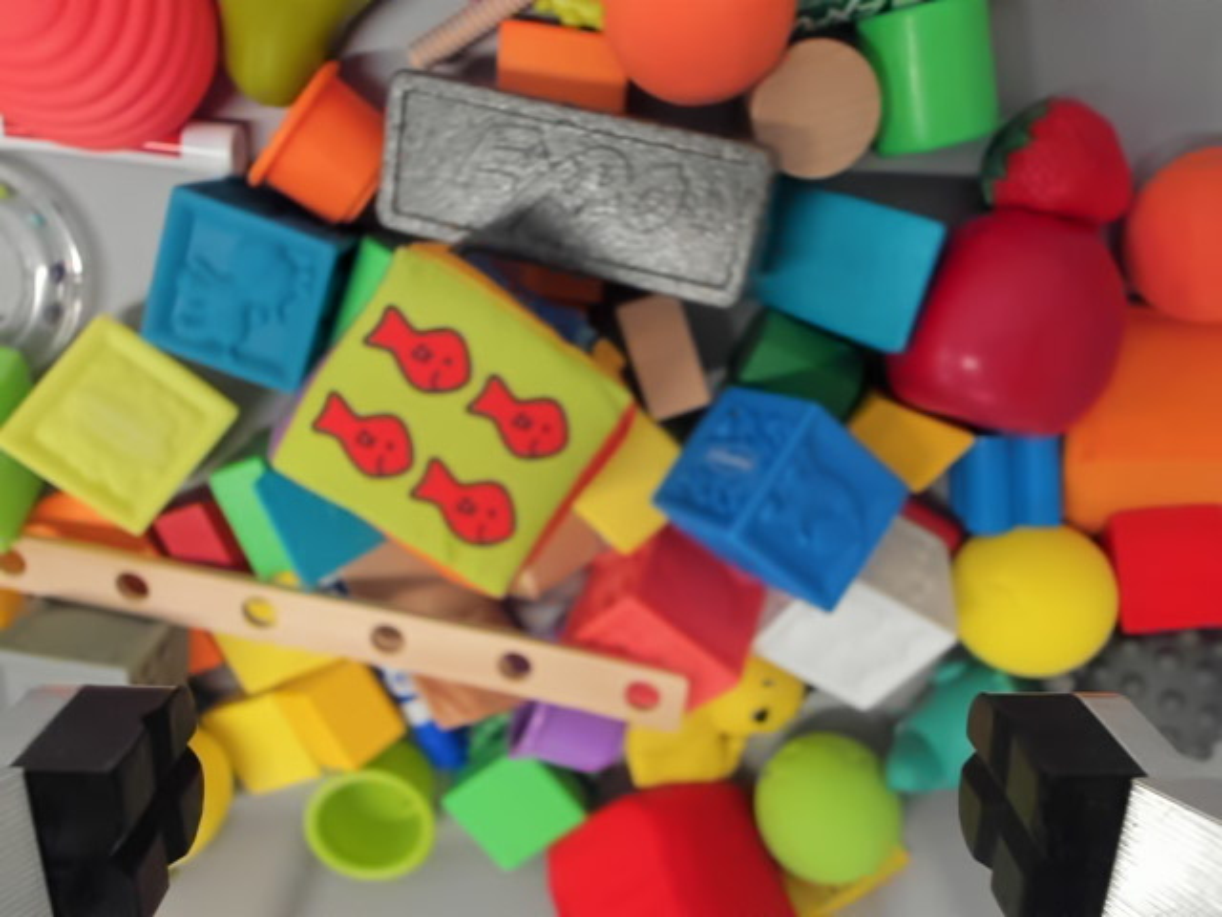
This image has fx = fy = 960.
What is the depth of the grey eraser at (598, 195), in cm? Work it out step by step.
Real size ≈ 12.6 cm
Endpoints: (385, 149), (762, 231)
Size in pixels = √((762 − 385)² + (231 − 149)²) = 386 px
Distance from the camera = focal length × real size / size in pixels = 960 × 12.6 / 386 = 31.3 cm
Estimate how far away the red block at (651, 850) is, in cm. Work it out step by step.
Real size ≈ 9.4 cm
Endpoints: (550, 850), (764, 850)
Size in pixels = 764 − 550 = 214 px
Distance from the camera = focal length × real size / size in pixels = 960 × 9.4 / 214 = 42.2 cm
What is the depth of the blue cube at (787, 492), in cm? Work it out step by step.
Real size ≈ 7.6 cm
Endpoints: (695, 430), (873, 549)
Size in pixels = √((873 − 695)² + (549 − 430)²) = 214 px
Distance from the camera = focal length × real size / size in pixels = 960 × 7.6 / 214 = 34.1 cm
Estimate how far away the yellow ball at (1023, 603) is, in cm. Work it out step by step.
Real size ≈ 5.9 cm
Endpoints: (959, 610), (1118, 595)
Size in pixels = √((1118 − 959)² + (610 − 595)²) = 160 px
Distance from the camera = focal length × real size / size in pixels = 960 × 5.9 / 160 = 35.4 cm
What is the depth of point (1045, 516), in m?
0.373
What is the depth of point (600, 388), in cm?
27.9
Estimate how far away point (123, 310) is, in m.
0.385
